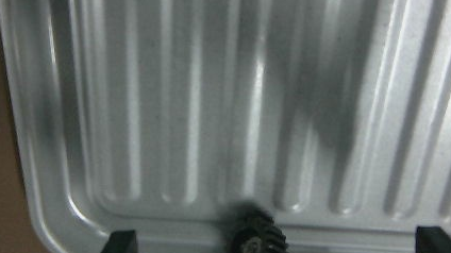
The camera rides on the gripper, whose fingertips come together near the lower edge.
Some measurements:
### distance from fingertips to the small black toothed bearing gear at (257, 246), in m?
0.017 m

